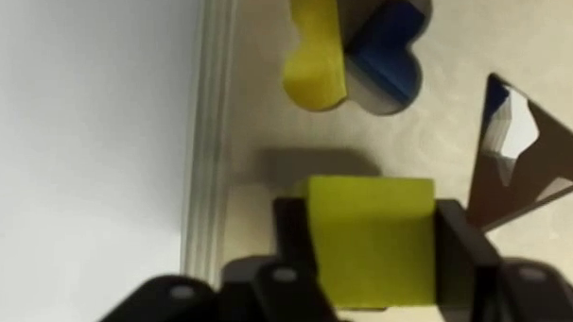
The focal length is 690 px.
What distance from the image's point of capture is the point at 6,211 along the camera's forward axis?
31.3cm

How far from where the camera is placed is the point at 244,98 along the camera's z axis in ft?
0.607

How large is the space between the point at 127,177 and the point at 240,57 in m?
0.155

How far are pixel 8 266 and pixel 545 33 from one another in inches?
9.92

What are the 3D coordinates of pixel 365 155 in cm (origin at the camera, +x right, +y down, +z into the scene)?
(2.2, -0.2, 19.5)

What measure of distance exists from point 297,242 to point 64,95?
0.651 ft

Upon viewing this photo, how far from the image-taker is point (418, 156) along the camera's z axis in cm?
19.8

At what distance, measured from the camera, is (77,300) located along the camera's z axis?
1.075 feet

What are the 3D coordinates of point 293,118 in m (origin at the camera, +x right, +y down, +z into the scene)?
(0.002, -0.012, 0.189)

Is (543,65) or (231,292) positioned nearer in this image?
(231,292)

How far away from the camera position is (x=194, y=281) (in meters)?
0.121

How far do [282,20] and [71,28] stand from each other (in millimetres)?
155

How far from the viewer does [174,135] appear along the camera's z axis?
0.318 metres

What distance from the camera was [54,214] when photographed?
317mm

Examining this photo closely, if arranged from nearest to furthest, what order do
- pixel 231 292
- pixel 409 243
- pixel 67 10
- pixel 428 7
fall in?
1. pixel 231 292
2. pixel 409 243
3. pixel 428 7
4. pixel 67 10

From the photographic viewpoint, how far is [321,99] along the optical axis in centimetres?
19.4

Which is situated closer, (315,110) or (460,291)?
(460,291)

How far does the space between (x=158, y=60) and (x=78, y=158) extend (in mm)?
58

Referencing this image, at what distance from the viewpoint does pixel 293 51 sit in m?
0.186

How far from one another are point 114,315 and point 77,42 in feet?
0.713

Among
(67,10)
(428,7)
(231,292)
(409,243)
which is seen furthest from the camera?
(67,10)

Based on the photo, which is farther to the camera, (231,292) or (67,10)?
(67,10)

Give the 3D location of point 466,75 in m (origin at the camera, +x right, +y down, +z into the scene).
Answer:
(0.049, -0.023, 0.193)
